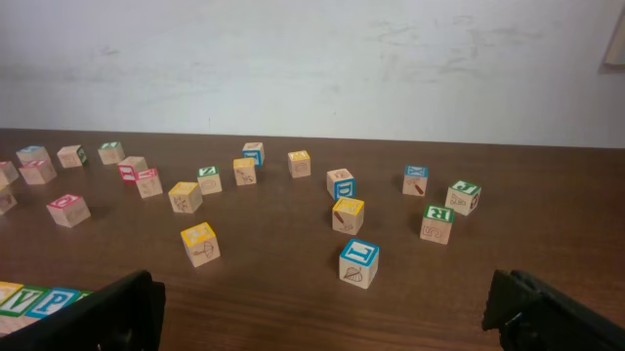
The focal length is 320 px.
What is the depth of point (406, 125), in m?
0.610
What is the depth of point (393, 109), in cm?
60.0
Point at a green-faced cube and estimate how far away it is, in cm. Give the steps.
Location: (463, 191)
Endpoints: (447, 192), (477, 202)
Size in pixels = √((477 - 447)² + (202 - 192)²) = 32 px
Real size ≈ 3.9 cm
Distance = focal length × real size / size in pixels = 320 × 3.9 / 32 = 39.0 cm
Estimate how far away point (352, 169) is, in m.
0.534
